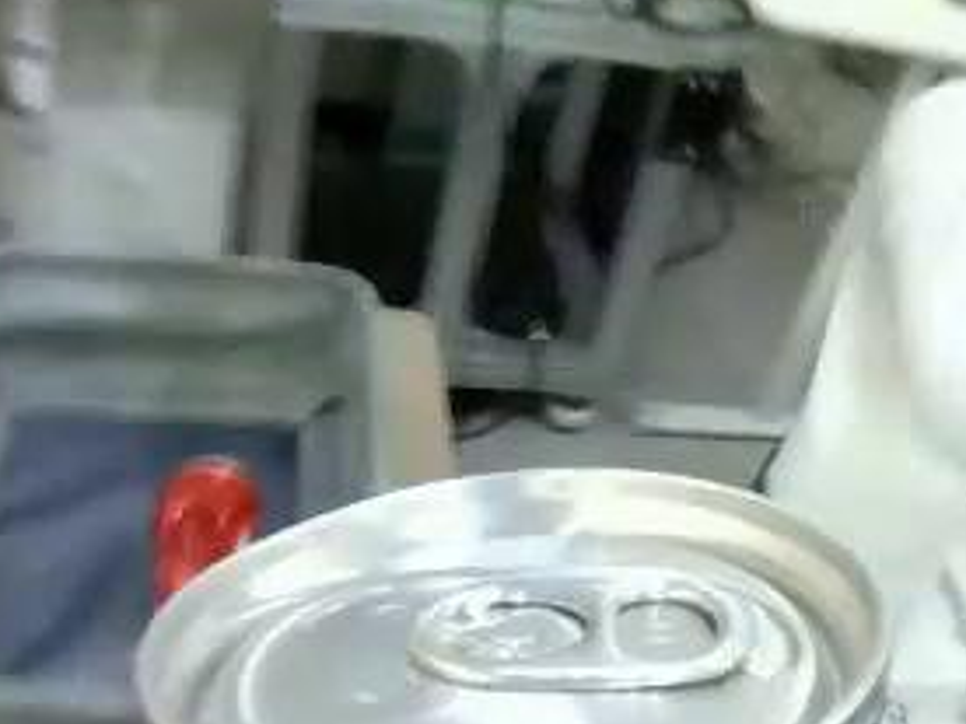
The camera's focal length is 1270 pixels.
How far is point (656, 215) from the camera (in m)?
1.83
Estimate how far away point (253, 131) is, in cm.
182.8
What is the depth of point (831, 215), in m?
2.86
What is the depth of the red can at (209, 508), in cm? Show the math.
True size ~ 5.5 cm
Edges: (155, 546), (250, 480)
Size in pixels = sqrt((250 - 155)**2 + (546 - 480)**2) = 116 px
Depth = focal length * true size / size in pixels = 1270 * 5.5 / 116 = 60.2 cm
